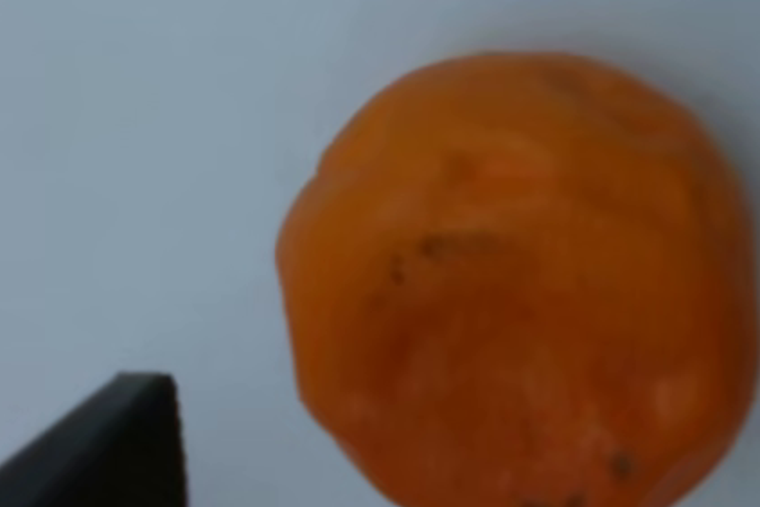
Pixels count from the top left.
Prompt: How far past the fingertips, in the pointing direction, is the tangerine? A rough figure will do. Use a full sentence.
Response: The approach-axis offset between the TCP and the tangerine is 3 centimetres.

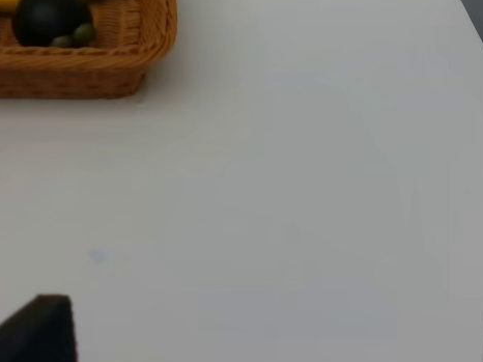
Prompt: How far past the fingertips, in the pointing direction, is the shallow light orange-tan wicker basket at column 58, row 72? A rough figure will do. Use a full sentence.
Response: The approach-axis offset between the TCP and the shallow light orange-tan wicker basket at column 58, row 72 is 37 centimetres.

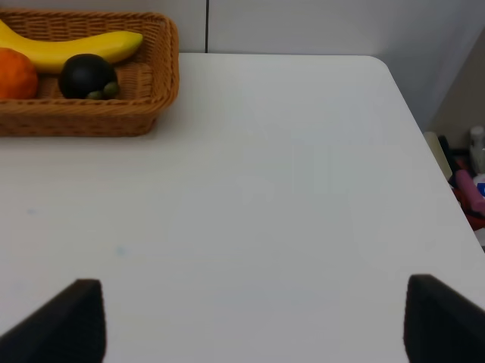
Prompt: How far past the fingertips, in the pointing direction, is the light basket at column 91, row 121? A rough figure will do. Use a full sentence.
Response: The approach-axis offset between the TCP and the light basket at column 91, row 121 is 38 centimetres.

